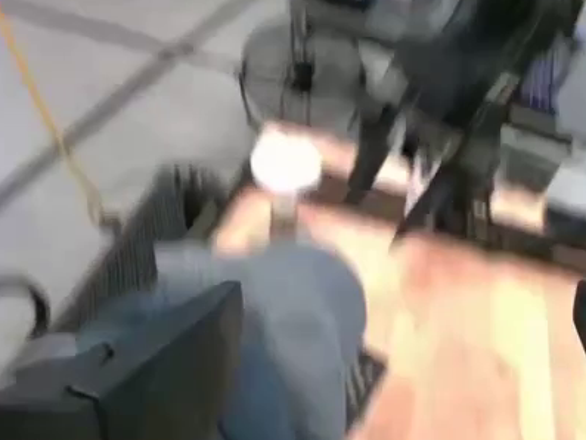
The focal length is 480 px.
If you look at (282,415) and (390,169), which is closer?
(282,415)

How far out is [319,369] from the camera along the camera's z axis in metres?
0.358

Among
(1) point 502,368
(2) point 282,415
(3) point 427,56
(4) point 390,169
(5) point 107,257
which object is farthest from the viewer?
(5) point 107,257

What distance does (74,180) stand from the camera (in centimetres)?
204.4

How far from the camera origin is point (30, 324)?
5.063 ft

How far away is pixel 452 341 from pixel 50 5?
3.312 m

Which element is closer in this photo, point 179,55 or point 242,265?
point 242,265

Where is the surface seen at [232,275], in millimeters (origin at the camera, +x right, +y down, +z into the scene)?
(-45, 42, 379)

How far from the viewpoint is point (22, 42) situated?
2767 millimetres

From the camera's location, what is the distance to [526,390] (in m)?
0.615

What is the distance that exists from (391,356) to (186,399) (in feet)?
1.972

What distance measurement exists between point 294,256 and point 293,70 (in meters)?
1.755

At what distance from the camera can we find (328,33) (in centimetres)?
108.7

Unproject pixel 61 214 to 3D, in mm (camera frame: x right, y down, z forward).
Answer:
(-853, -20, 1917)

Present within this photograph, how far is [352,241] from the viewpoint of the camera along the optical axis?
0.778 meters

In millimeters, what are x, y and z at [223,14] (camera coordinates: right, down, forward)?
(-452, -1375, 3259)

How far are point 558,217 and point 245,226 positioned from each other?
57.0 centimetres

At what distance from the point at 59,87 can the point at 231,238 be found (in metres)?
2.128

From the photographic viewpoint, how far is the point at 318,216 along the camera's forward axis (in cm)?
81.6

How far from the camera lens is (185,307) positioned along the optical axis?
0.094 meters

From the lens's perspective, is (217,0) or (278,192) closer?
(278,192)

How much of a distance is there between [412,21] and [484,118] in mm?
890

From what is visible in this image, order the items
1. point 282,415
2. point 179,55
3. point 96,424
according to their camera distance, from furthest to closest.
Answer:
point 179,55 > point 282,415 > point 96,424
